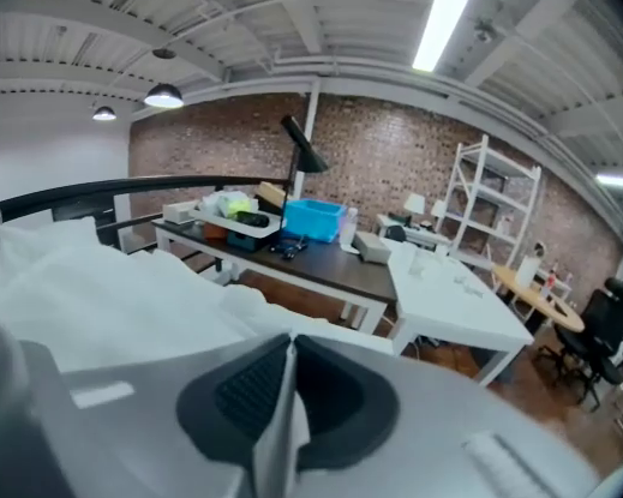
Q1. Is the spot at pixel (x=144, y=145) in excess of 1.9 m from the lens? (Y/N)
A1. Y

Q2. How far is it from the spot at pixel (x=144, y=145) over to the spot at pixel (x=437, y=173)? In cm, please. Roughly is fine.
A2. About 657 cm

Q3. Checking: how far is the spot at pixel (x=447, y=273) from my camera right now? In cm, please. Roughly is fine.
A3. About 82 cm

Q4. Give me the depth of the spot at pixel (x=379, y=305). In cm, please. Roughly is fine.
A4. About 58 cm

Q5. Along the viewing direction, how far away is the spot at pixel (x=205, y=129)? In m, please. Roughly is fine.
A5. About 2.78 m

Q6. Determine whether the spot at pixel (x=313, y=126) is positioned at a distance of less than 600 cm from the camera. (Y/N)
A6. Y

